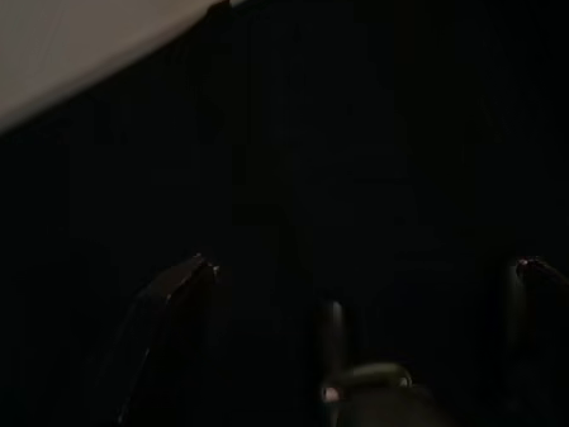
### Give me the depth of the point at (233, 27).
689 mm

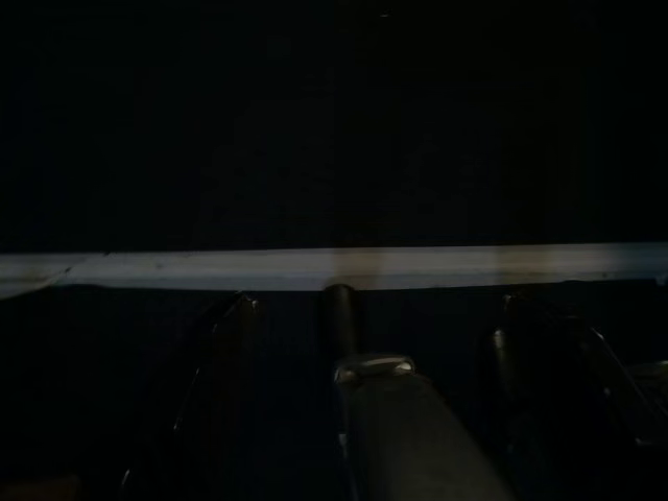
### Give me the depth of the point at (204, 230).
615 mm

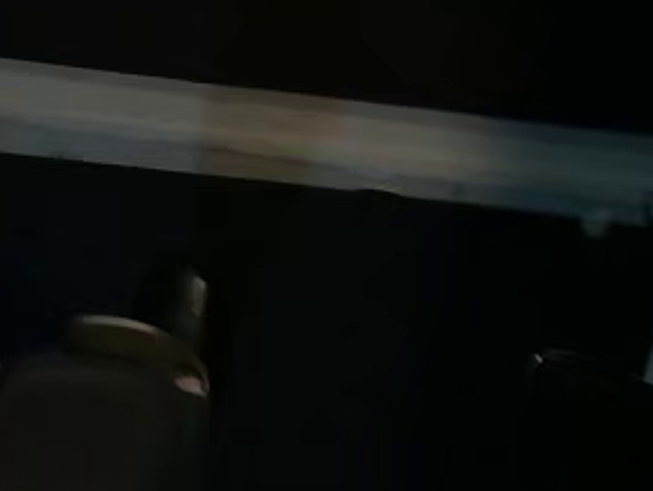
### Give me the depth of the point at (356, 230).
612 mm

